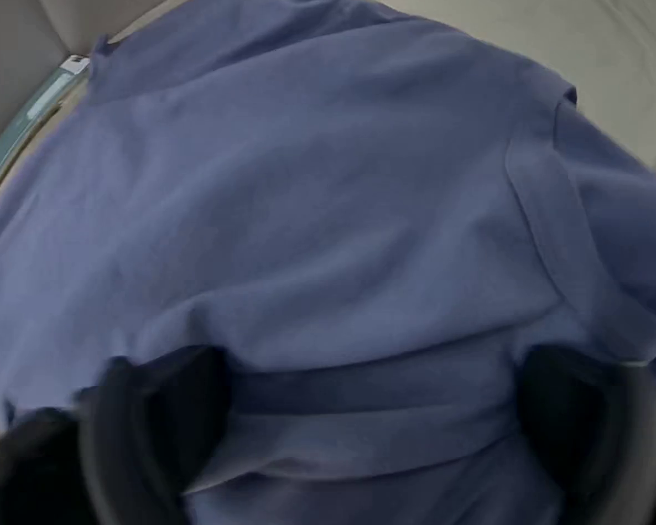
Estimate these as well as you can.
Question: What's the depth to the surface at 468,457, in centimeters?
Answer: I'd estimate 10.9 centimeters.

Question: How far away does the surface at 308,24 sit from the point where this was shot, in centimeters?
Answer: It's 14.2 centimeters away.

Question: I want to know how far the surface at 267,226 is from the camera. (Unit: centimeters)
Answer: It's roughly 14.8 centimeters from the lens.

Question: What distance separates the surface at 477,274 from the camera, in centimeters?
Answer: It's about 12.5 centimeters away.

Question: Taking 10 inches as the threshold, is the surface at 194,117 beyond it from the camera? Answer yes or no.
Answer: No

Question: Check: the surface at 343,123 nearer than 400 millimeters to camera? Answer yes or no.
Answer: Yes

